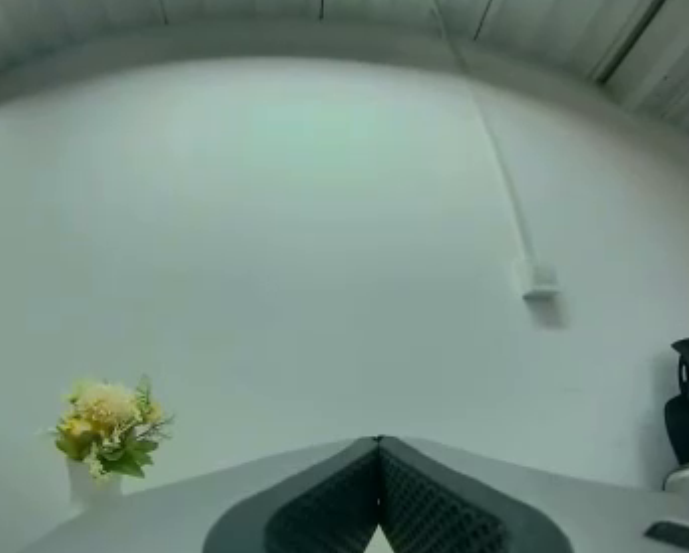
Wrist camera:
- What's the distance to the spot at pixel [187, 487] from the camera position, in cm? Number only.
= 44
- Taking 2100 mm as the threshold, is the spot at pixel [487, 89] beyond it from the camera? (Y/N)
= N.
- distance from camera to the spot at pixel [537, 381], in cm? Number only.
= 54
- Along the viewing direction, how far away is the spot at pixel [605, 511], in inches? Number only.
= 16
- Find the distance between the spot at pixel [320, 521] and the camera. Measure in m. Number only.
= 0.07
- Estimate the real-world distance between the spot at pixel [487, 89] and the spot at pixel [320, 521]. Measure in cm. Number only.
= 130
